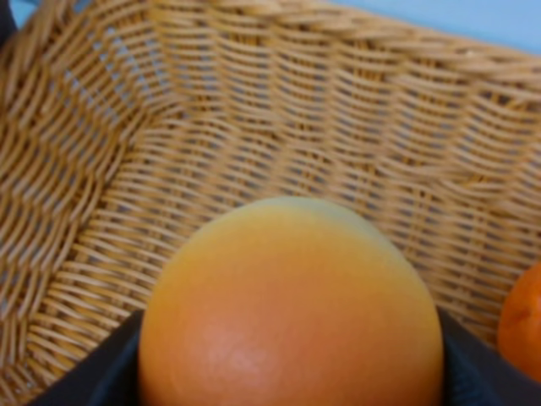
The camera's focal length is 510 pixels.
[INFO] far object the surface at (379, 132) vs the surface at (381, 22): surface at (379, 132)
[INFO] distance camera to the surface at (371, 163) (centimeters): 24.5
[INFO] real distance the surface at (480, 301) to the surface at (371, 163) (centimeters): 7.8
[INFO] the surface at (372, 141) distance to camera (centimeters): 24.3
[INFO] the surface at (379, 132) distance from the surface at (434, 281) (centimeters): 7.2
